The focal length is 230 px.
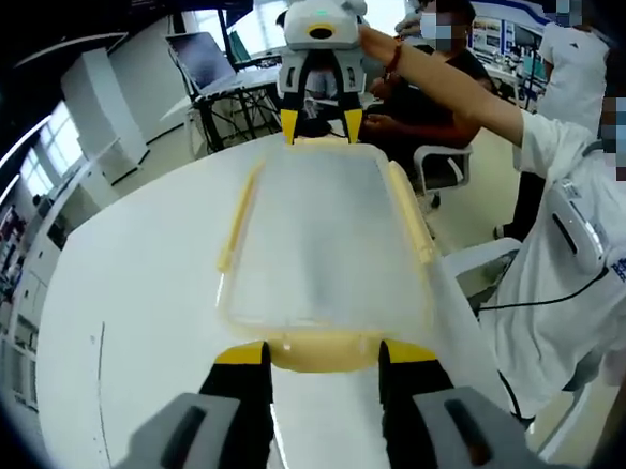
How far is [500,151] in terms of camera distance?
1.580 metres

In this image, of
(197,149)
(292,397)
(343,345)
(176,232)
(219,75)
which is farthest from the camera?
(197,149)

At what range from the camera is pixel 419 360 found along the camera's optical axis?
0.079m

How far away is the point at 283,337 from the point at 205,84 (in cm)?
67.9

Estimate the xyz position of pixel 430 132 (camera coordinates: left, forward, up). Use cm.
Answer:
(-40.9, 66.0, 36.3)

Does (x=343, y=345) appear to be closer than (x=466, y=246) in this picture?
Yes

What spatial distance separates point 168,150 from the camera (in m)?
2.902

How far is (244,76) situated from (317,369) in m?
0.788

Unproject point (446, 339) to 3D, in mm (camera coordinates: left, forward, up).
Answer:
(-135, 182, -107)

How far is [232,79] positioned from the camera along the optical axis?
578 mm

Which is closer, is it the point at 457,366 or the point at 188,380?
the point at 457,366

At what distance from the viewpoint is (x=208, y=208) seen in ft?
1.274

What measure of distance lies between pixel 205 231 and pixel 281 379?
0.861 feet

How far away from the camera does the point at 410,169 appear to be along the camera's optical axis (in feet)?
2.542

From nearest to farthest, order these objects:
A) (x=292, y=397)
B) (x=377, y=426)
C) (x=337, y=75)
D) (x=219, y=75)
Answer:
1. (x=377, y=426)
2. (x=292, y=397)
3. (x=337, y=75)
4. (x=219, y=75)

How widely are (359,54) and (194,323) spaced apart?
0.387m

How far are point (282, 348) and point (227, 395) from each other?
0.156ft

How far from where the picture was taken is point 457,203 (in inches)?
49.70

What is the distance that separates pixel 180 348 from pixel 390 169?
0.318 metres

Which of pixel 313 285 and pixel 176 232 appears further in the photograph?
pixel 176 232

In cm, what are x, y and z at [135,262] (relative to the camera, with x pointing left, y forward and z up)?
(34.5, 33.7, -5.3)

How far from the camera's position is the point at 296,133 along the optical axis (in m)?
0.236

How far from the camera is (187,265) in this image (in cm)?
30.8
